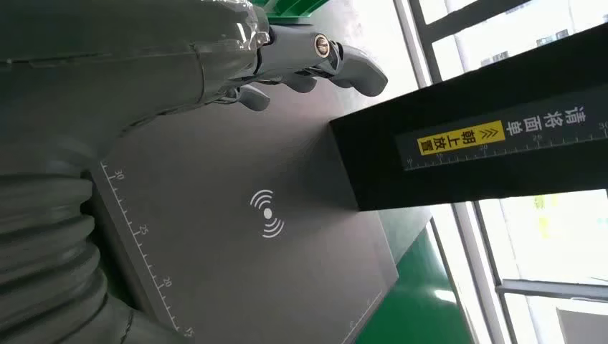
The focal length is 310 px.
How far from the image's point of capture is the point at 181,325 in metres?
0.21
